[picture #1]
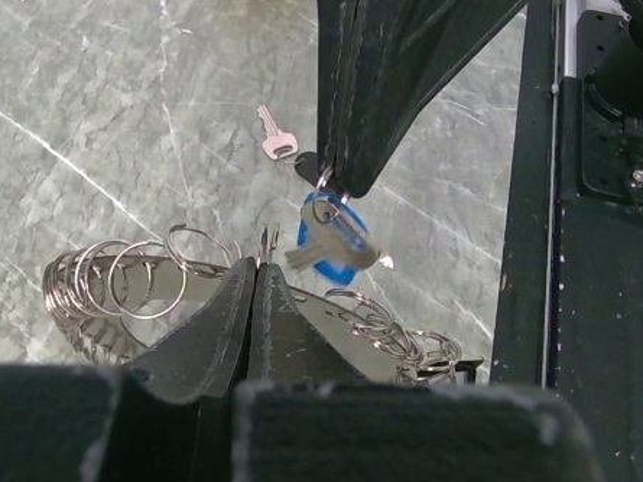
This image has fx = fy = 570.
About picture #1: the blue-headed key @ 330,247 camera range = 16 cm
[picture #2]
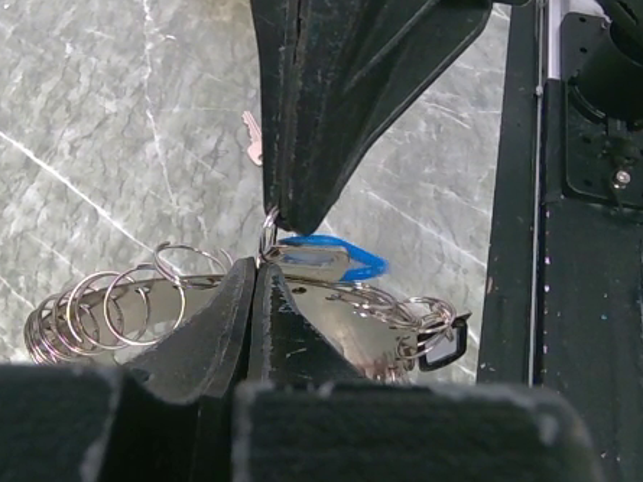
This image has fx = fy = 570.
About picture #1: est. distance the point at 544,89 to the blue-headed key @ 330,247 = 37 cm
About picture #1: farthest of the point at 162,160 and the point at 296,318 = the point at 162,160
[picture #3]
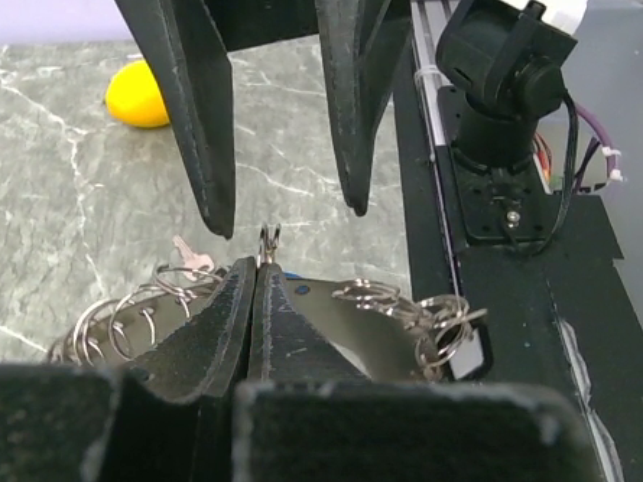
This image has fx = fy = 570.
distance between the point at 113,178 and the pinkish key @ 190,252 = 13 cm
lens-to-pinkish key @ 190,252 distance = 46 cm
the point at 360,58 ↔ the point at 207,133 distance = 4 cm
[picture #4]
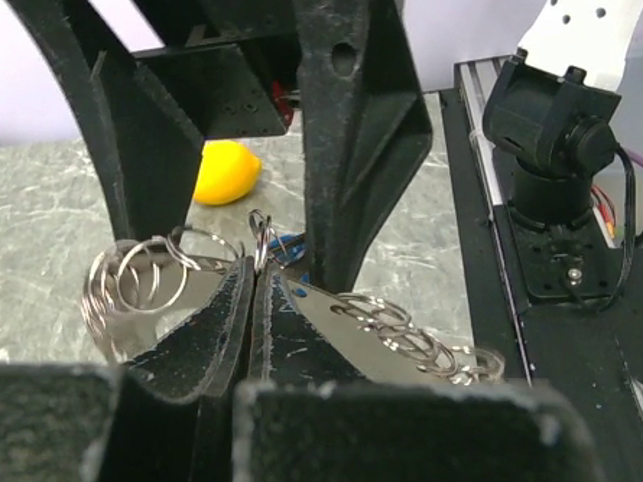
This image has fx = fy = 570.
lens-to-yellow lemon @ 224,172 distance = 58 cm
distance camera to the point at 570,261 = 47 cm
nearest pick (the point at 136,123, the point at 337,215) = the point at 337,215
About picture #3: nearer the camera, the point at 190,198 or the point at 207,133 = the point at 207,133
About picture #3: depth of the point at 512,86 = 40 cm
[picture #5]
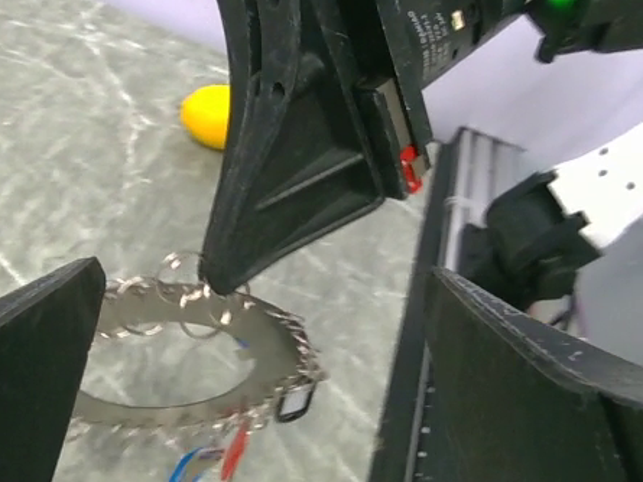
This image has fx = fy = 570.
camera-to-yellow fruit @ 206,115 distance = 57 cm
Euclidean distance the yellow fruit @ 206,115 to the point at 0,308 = 49 cm
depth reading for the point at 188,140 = 60 cm
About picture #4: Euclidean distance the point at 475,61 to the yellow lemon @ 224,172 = 37 cm
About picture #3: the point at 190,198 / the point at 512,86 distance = 28 cm
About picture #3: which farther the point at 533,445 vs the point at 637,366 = the point at 637,366
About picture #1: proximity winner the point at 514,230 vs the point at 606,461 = the point at 606,461
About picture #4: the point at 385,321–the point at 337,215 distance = 3 cm
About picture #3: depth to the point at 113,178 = 52 cm
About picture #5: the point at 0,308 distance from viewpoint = 10 cm
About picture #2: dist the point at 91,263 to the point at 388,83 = 27 cm
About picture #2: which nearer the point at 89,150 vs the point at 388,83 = the point at 388,83
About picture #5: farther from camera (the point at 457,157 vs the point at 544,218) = the point at 457,157
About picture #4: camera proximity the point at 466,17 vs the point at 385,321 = the point at 385,321
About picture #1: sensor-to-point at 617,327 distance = 36 cm
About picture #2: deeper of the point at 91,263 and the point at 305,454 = the point at 91,263
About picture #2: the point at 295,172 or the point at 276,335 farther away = the point at 295,172
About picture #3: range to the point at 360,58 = 14 cm
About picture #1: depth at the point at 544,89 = 46 cm
